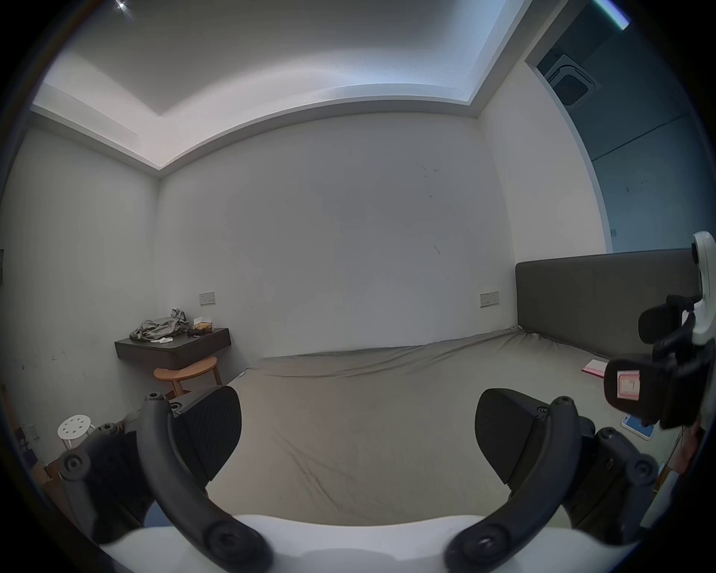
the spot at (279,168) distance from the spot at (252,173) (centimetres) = 24
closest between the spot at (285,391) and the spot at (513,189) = spot at (285,391)
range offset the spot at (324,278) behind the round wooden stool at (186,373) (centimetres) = 57
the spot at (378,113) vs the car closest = Not in this picture.
